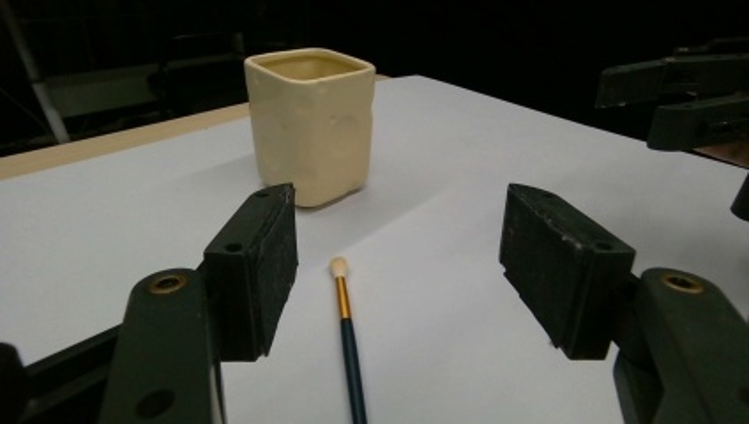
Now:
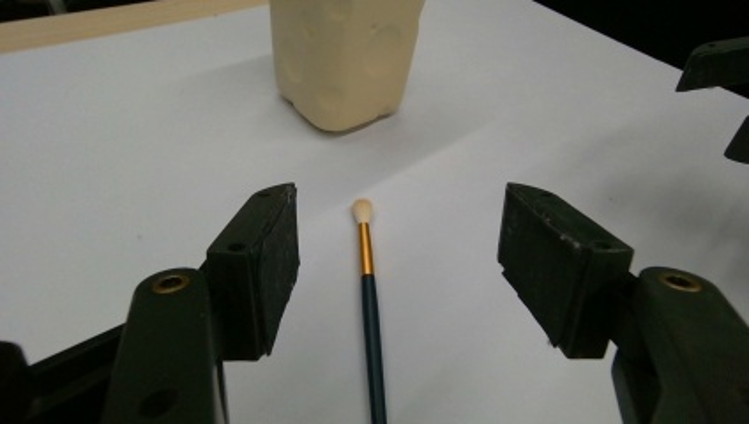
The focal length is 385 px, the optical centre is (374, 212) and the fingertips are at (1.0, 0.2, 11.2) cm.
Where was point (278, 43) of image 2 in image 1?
[257, 140]
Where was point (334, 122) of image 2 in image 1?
[310, 199]
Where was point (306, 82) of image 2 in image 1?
[283, 167]
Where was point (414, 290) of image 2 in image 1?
[389, 329]
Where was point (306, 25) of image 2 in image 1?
[279, 122]
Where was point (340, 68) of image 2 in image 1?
[309, 152]
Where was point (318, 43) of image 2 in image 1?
[290, 134]
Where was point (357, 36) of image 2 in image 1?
[321, 125]
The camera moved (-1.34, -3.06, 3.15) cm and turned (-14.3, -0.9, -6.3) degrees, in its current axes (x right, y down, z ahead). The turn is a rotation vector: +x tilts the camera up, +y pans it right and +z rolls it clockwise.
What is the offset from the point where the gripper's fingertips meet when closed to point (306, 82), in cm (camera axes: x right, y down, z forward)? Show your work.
In image 1: (283, 167)
Lens distortion: small
With the camera's turn undone = (283, 167) rotated by (14.3, 0.9, 6.3) degrees = (295, 55)
Shift in y = 55 - 82 = -27 px
Pixels from centre = 55 - 212 = -157 px
Depth = (focal length * move down - pixels from centre * move ahead) / shift = (385 * (-3.06) - (-157) * 3.15) / (-27) = (-1178.1 - (-494.55)) / (-27) = -683.55 / (-27) = 25.3 cm
Right of the camera = (x - centre x) * depth / focal length = (306 - 374) * 25.3 / 385 = -4.5 cm
Down from the camera = (y - centre y) * depth / focal length = (82 - 212) * 25.3 / 385 = -8.5 cm
From the fingertips = (right, down, depth) - fingertips = (-4.5, -8.5, 25.3) - (1.0, 0.2, 11.2) = (-5.5, -8.7, 14.1) cm
Would closing now pinch that exact spot? no
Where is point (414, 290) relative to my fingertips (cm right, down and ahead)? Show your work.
In image 1: (389, 329)
Lens distortion: small
With the camera's turn undone = (389, 329) rotated by (14.3, 0.9, 6.3) degrees = (387, 231)
Shift in y = 231 - 290 = -59 px
Pixels from centre = 231 - 212 = 19 px
Depth = (focal length * move down - pixels from centre * move ahead) / shift = (385 * (-3.06) - 19 * 3.15) / (-59) = (-1178.1 - 59.85) / (-59) = -1237.95 / (-59) = 21.0 cm
Right of the camera = (x - centre x) * depth / focal length = (414 - 374) * 21.0 / 385 = 2.2 cm
Down from the camera = (y - centre y) * depth / focal length = (290 - 212) * 21.0 / 385 = 4.3 cm
From the fingertips = (right, down, depth) - fingertips = (2.2, 4.3, 21.0) - (1.0, 0.2, 11.2) = (1.2, 4.1, 9.8) cm
Would closing now pinch that exact spot? no
